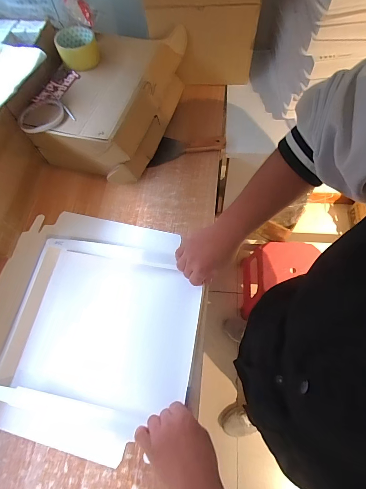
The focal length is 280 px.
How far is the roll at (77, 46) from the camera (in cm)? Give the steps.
Edges: (77, 25), (77, 72)
True size ~ 10.2 cm
Size in the image = 72 - 25 = 47 px
Depth = focal length * true size / size in the image = 280 * 10.2 / 47 = 60.8 cm
